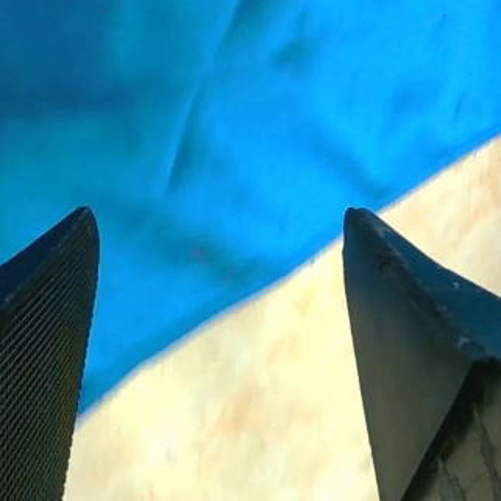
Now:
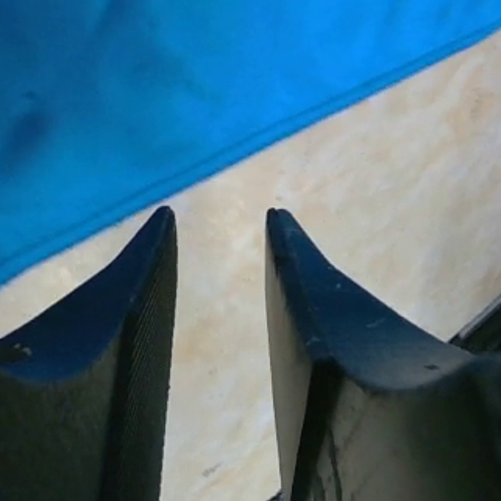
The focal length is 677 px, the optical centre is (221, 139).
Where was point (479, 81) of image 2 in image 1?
out of view
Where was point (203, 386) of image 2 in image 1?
[254, 461]
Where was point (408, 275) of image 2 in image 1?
hidden
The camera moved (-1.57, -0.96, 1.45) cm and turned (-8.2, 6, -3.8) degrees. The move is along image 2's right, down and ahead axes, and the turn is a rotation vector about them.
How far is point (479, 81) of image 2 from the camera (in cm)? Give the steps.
Same point in image 1: out of view, so can't triangulate
Depth by eye ≈ 30.8 cm
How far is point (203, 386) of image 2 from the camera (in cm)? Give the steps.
Same point in image 1: (254, 461)
Lens distortion: small
With the camera's turn undone = (254, 461) rotated by (8.2, -6, 3.8) degrees = (166, 349)
Parallax in x = 166 − 203 = -37 px
Pixels from centre = 166 − 221 = -55 px
Depth = (focal length × move right − pixels from centre × move ahead) / parallax = (677 × (-1.57) − (-55) × 1.45) / (-37) = (-1062.89 − (-79.75)) / (-37) = -983.14 / (-37) = 26.6 cm
